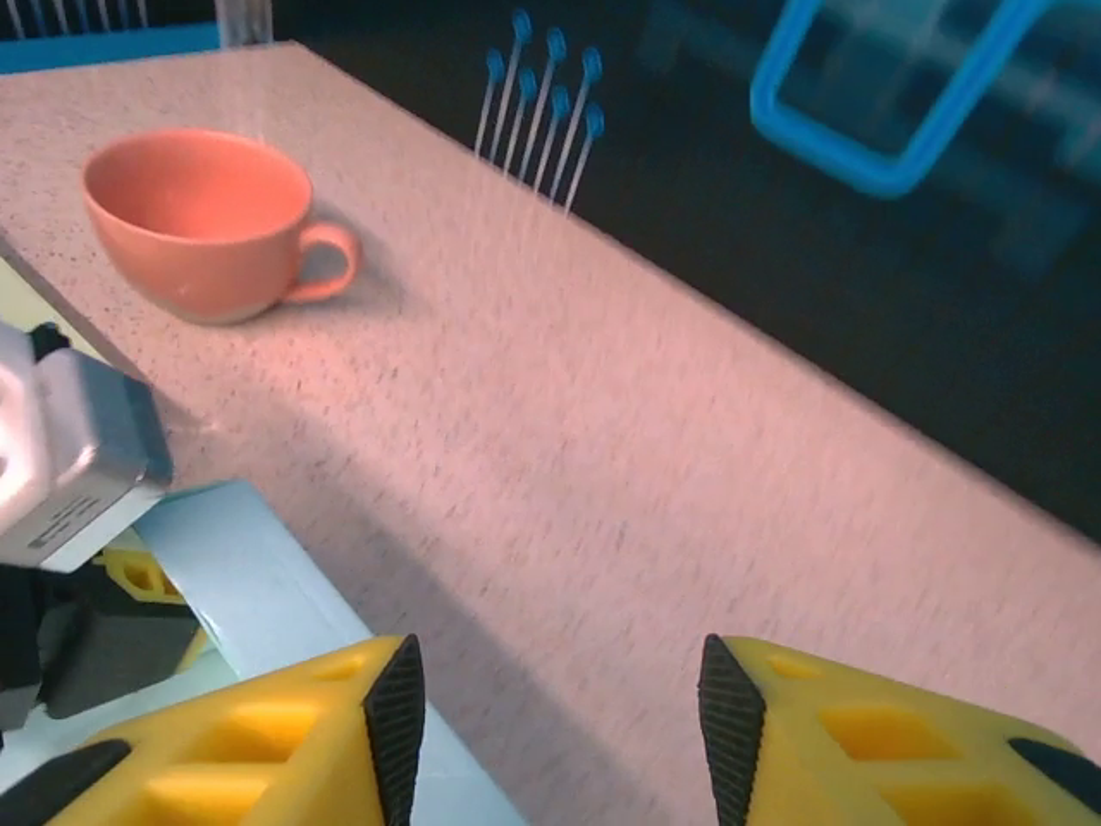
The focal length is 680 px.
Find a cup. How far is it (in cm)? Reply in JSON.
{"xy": [209, 226], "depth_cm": 42.4}
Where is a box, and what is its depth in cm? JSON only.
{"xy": [260, 594], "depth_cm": 19.8}
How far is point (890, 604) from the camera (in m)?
0.397
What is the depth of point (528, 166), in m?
0.616
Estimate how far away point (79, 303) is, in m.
0.392
